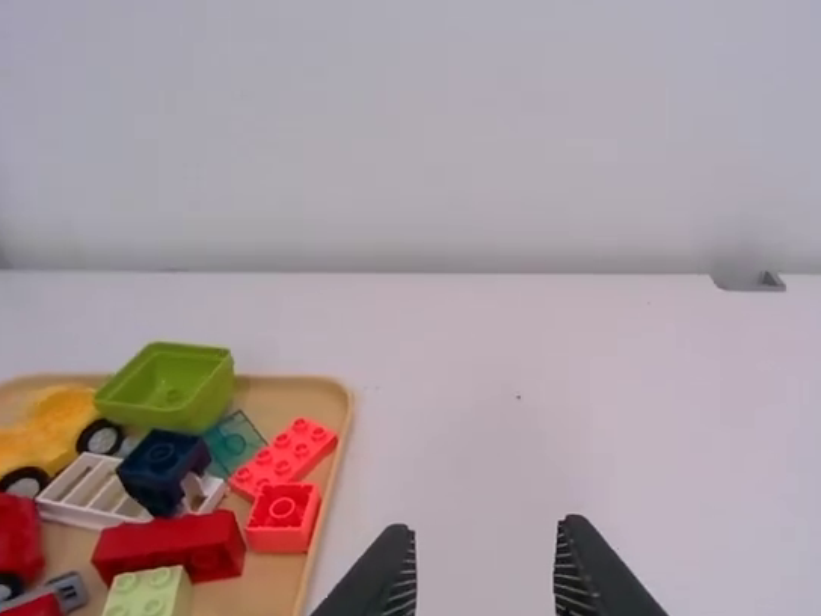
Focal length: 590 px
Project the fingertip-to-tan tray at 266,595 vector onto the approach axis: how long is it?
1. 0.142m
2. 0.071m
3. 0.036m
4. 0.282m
1
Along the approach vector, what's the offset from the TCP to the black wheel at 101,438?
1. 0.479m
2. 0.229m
2
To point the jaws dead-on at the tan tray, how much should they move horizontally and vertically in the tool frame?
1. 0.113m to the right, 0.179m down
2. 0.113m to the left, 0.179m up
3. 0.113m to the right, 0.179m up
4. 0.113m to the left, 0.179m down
4
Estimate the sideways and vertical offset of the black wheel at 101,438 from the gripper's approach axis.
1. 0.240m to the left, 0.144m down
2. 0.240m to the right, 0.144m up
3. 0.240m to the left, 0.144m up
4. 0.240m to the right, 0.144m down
1
